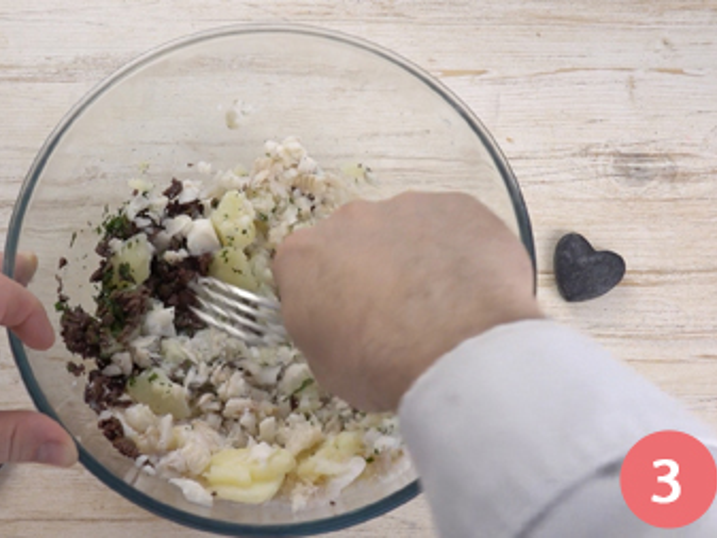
### For the food mixture in bowl at [207, 368], is its width over 35 cm?
1: No
2: Yes
1

### In the real world, how wide is the metal fork at [239, 311]?
2.2 cm

### How wide is the black heart ornament at [586, 269], so I know how far to open the claw?
1: 3.6 cm
2: 2.2 cm
3: 0.9 cm
4: 1.4 cm
1

### how long is the potato chunk at [249, 473] actually, not in the image
1: 2.5 cm
2: 4.0 cm
3: 1.6 cm
2

